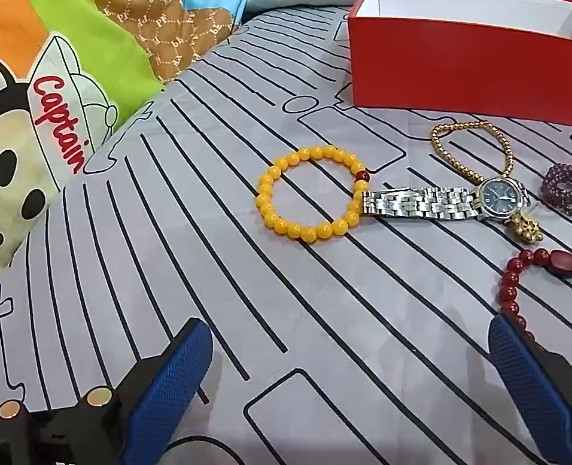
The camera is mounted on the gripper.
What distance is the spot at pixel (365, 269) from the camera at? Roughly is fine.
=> Its depth is about 156 millimetres.
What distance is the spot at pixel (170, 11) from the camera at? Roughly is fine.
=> It's roughly 412 millimetres from the lens.
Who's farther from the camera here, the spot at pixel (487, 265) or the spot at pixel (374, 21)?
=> The spot at pixel (374, 21), by depth.
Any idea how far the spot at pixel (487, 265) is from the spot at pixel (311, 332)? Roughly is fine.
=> 82 millimetres
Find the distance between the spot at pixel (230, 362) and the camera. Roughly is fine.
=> 139 millimetres, roughly.
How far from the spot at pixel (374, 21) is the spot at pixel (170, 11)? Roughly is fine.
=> Looks like 348 millimetres.
